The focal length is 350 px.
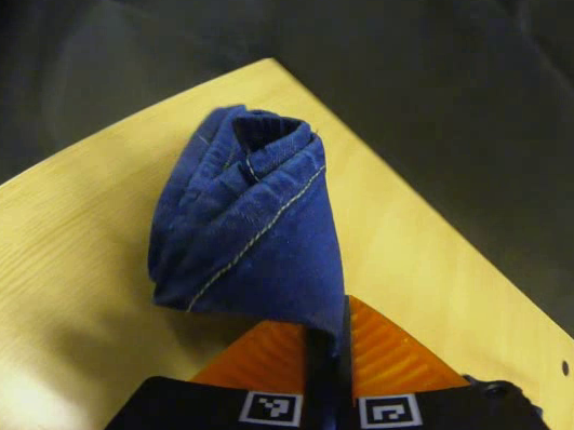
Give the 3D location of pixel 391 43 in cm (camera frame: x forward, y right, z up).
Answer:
(41.4, 14.5, 27.1)

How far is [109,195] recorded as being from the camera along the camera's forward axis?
280 mm

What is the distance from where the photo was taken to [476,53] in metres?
0.36

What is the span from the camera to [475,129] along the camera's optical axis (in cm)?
44.4

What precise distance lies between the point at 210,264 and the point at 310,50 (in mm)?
478

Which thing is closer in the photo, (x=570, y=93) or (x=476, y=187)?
(x=570, y=93)

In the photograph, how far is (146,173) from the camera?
315mm

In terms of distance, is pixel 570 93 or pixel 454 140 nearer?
pixel 570 93

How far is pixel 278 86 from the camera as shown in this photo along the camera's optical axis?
0.52m

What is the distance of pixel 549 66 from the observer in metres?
0.32

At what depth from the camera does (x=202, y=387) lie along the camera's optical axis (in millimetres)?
79

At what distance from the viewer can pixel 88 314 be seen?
8.47 inches

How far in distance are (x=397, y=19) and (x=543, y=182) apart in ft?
1.22

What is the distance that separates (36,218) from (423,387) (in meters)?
0.28

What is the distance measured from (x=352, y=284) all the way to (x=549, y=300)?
60.4cm

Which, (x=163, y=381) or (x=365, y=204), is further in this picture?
(x=365, y=204)

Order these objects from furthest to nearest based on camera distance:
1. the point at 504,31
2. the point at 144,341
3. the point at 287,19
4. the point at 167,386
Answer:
the point at 287,19 → the point at 504,31 → the point at 144,341 → the point at 167,386

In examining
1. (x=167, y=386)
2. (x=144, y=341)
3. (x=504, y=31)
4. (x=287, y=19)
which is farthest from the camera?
(x=287, y=19)

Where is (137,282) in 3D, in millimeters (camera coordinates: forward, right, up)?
(253, -118, -64)

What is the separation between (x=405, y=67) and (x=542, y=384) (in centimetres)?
69.6

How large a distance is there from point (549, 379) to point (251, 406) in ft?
2.44

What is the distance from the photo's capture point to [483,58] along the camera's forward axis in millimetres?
359

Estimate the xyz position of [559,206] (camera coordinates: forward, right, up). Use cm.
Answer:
(45.4, 45.4, -0.8)
